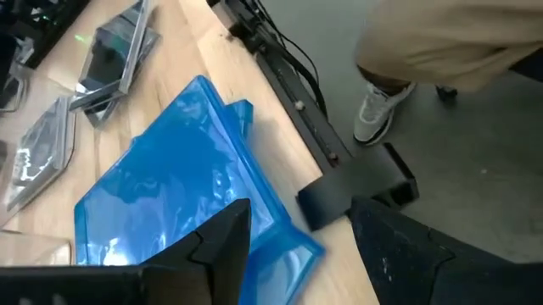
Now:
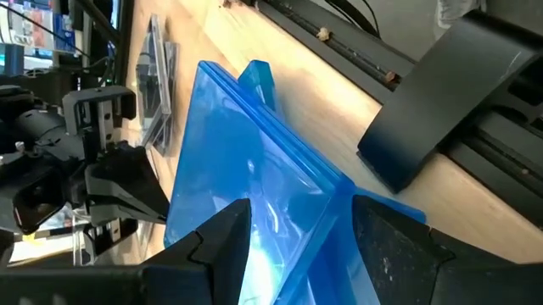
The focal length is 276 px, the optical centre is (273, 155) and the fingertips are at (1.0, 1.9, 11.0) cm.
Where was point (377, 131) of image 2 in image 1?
[314, 189]
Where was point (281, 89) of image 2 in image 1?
[255, 127]
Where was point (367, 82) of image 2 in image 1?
[318, 152]
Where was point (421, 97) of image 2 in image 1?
[348, 179]
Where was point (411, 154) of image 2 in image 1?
[329, 210]
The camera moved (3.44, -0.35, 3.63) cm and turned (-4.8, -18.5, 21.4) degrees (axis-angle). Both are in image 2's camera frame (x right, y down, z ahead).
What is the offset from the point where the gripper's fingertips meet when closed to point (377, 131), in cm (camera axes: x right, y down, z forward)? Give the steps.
Match in image 1: (314, 189)
Lens distortion: small
Corrected for the turn = (314, 189) rotated by (4.8, 18.5, -21.4) degrees = (417, 132)
Parallax in x = 417 - 377 = 40 px
Pixels from centre = 417 - 273 = 144 px
Depth = (focal length * move right - pixels from centre * move ahead) / parallax = (276 * 3.44 - 144 * 3.63) / 40 = (949.44 - 522.72) / 40 = 426.72 / 40 = 10.7 cm
Right of the camera = (x - centre x) * depth / focal length = (377 - 273) * 10.7 / 276 = 4.0 cm
Down from the camera = (y - centre y) * depth / focal length = (131 - 155) * 10.7 / 276 = -0.9 cm
From the fingertips = (right, down, depth) - fingertips = (4.0, -0.9, 10.7) - (1.0, 1.9, 11.0) = (3.0, -2.8, -0.3) cm
Would closing now pinch that exact spot? no
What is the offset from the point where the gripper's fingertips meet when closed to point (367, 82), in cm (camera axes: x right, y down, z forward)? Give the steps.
Match in image 1: (318, 152)
Lens distortion: small
Corrected for the turn = (318, 152) rotated by (4.8, 18.5, -21.4) degrees = (407, 91)
Parallax in x = 407 - 367 = 40 px
Pixels from centre = 407 - 273 = 134 px
Depth = (focal length * move right - pixels from centre * move ahead) / parallax = (276 * 3.44 - 134 * 3.63) / 40 = (949.44 - 486.42) / 40 = 463.02 / 40 = 11.6 cm
Right of the camera = (x - centre x) * depth / focal length = (367 - 273) * 11.6 / 276 = 4.0 cm
Down from the camera = (y - centre y) * depth / focal length = (82 - 155) * 11.6 / 276 = -3.1 cm
From the fingertips = (right, down, depth) - fingertips = (4.0, -3.1, 11.6) - (1.0, 1.9, 11.0) = (3.0, -5.0, 0.6) cm
Would closing now pinch that exact spot? no
